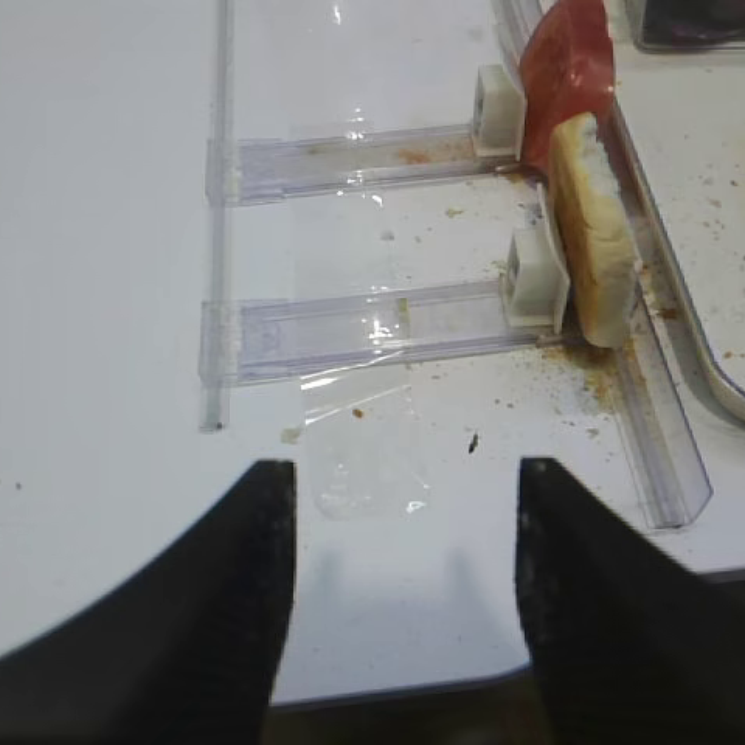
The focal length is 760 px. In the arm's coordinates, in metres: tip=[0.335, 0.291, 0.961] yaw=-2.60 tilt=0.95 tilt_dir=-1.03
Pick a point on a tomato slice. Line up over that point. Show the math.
Tomato slice: pixel (571, 69)
Where the gripper would land: (405, 678)
Error right in the picture ≈ 0.076 m
Error up in the picture ≈ 0.233 m
Picture right, in the arm's axes = (cos(yaw), sin(yaw)) = (cos(-2.60), sin(-2.60)) = (-0.857, -0.516)
Picture up, in the arm's axes = (-sin(yaw), cos(yaw)) = (0.516, -0.857)
Move = error right · picture right + error up · picture up = 0.076 · (-0.857, -0.516) + 0.233 · (0.516, -0.857) = (0.055, -0.239) m
Target = tip + move = (0.335, 0.291) + (0.055, -0.239) = (0.390, 0.052) m
Distance to move = √(0.055² + (-0.239)²) = 0.245 m
Lined up already (within 0.02 m)? 0.245 ≥ 0.02, so no
